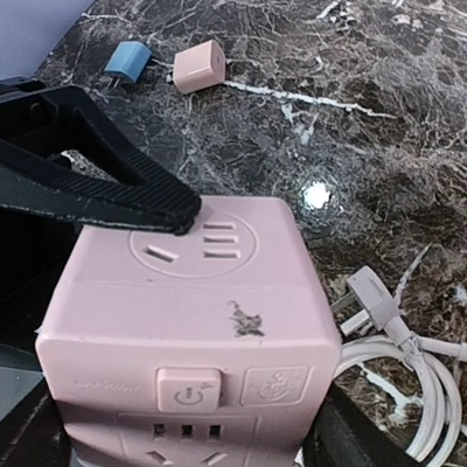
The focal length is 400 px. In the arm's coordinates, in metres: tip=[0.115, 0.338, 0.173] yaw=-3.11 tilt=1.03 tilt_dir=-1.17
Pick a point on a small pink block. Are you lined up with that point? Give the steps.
Small pink block: pixel (200, 64)
Going straight down, the gripper lands at: (188, 394)
Offset right in the picture ~ -0.070 m (as if seen from straight overhead; perspective puts the point's pixel right of the landing spot)
Offset up in the picture ~ 0.267 m
Picture right, in the arm's axes = (cos(yaw), sin(yaw)) = (cos(-3.11), sin(-3.11)) = (-1.000, -0.032)
Picture up, in the arm's axes = (-sin(yaw), cos(yaw)) = (0.032, -1.000)
Move = offset right * picture right + offset up * picture up = -0.070 * (-1.000, -0.032) + 0.267 * (0.032, -1.000) = (0.079, -0.265) m
New position = tip + move = (0.115, 0.338) + (0.079, -0.265) = (0.194, 0.073) m
Length of the move = sqrt(0.079**2 + (-0.265)**2) = 0.277 m
Lined up (within 0.02 m)? 0.277 >= 0.02, so no
